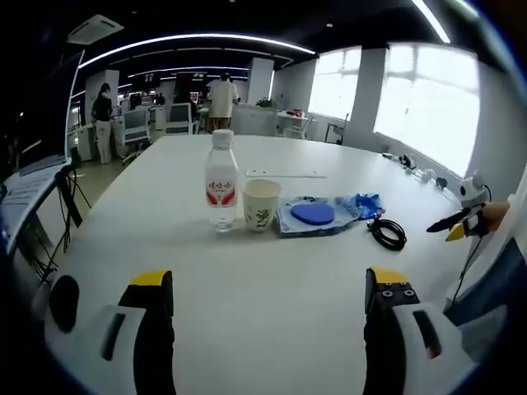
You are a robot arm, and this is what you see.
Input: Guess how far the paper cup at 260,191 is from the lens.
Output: Approximately 324 millimeters.
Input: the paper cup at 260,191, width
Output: Approximately 57 millimeters.
